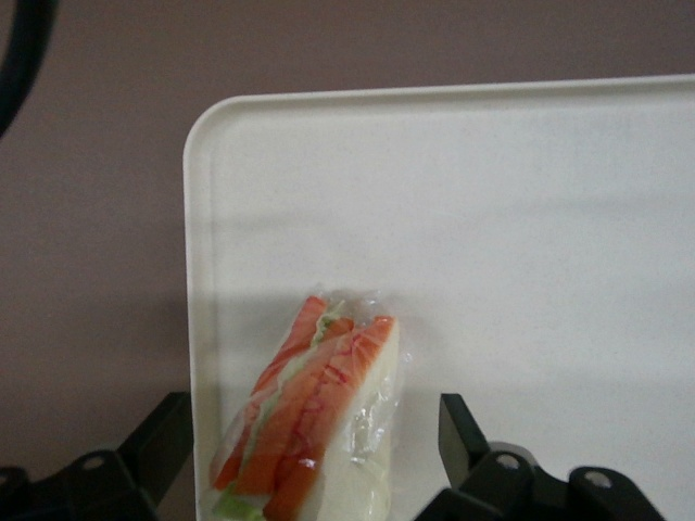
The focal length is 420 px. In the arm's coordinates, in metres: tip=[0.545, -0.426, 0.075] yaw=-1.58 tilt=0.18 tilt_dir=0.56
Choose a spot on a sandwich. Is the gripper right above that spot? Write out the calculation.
Sandwich: at (316, 417)
Where the gripper would land: (319, 400)
Offset right in the image ≈ 0.000 m
Offset up in the image ≈ -0.005 m
Image right, in the arm's axes = (cos(yaw), sin(yaw)) = (cos(-1.58), sin(-1.58)) = (-0.009, -1.000)
Image up, in the arm's axes = (-sin(yaw), cos(yaw)) = (1.000, -0.009)
Move = offset right × image right + offset up × image up = 0.000 × (-0.009, -1.000) + (-0.005) × (1.000, -0.009) = (-0.005, 0.000) m
Goal = tip + move = (0.545, -0.426) + (-0.005, 0.000) = (0.540, -0.426) m
Distance to move = √((-0.005)² + 0.000²) = 0.005 m
Lined up (within 0.02 m)? 0.005 < 0.02, so yes
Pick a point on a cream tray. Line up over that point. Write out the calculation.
Cream tray: at (521, 217)
Where the gripper would land: (319, 400)
Offset right in the image ≈ 0.097 m
Offset up in the image ≈ 0.076 m
Image right, in the arm's axes = (cos(yaw), sin(yaw)) = (cos(-1.58), sin(-1.58)) = (-0.009, -1.000)
Image up, in the arm's axes = (-sin(yaw), cos(yaw)) = (1.000, -0.009)
Move = offset right × image right + offset up × image up = 0.097 × (-0.009, -1.000) + 0.076 × (1.000, -0.009) = (0.075, -0.098) m
Goal = tip + move = (0.545, -0.426) + (0.075, -0.098) = (0.620, -0.524) m
Distance to move = √(0.075² + (-0.098)²) = 0.123 m
Lined up to begin with (within 0.02 m)? 0.123 ≥ 0.02, so no
